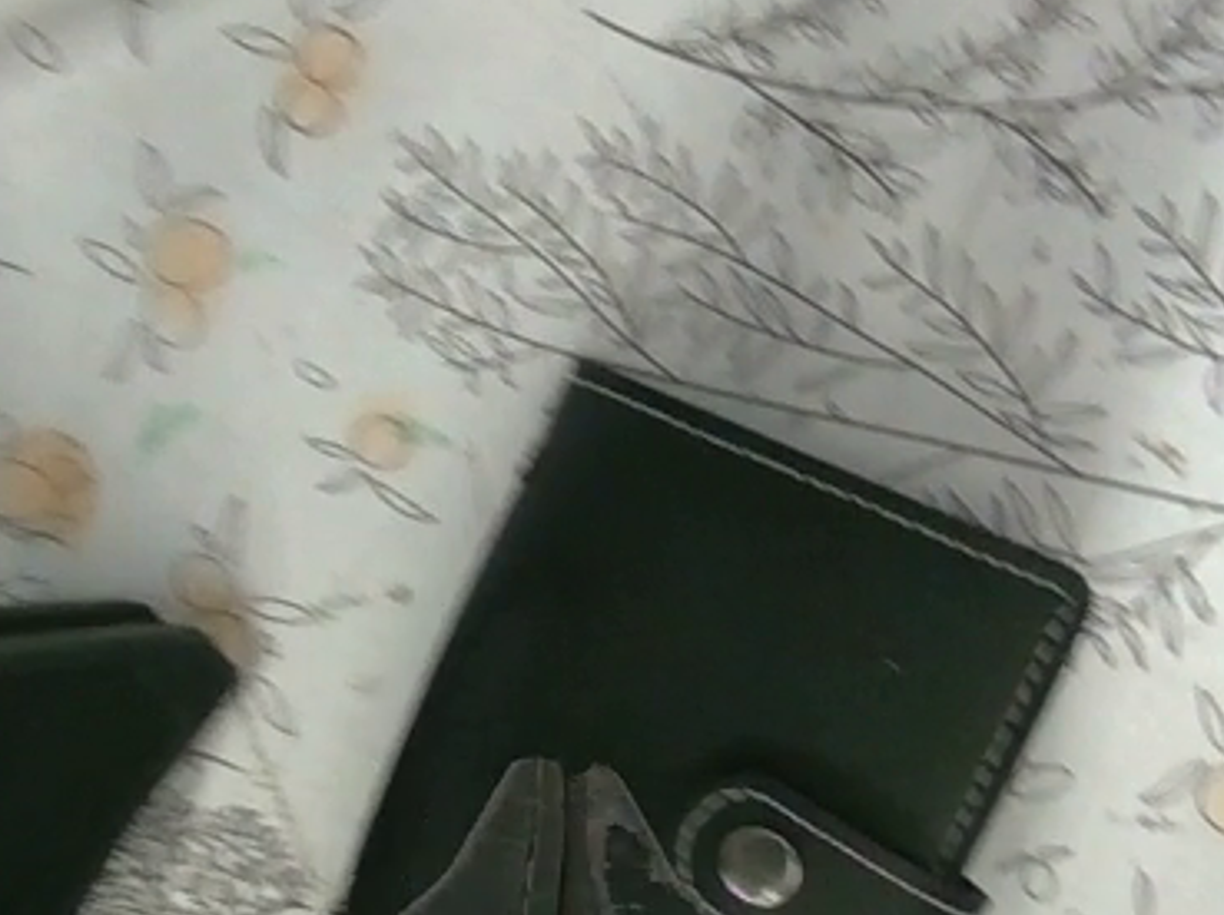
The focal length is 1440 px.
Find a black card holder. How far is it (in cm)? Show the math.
Position in the image: (751, 634)
Edges: (442, 663), (975, 891)
Size in pixels = sqrt((975 - 442)^2 + (891 - 663)^2) = 580 px
Actual size: about 7.8 cm
Distance = focal length * actual size / size in pixels = 1440 * 7.8 / 580 = 19.4 cm
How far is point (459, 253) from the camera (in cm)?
21.2
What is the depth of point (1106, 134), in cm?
19.3
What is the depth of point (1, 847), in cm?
18.7
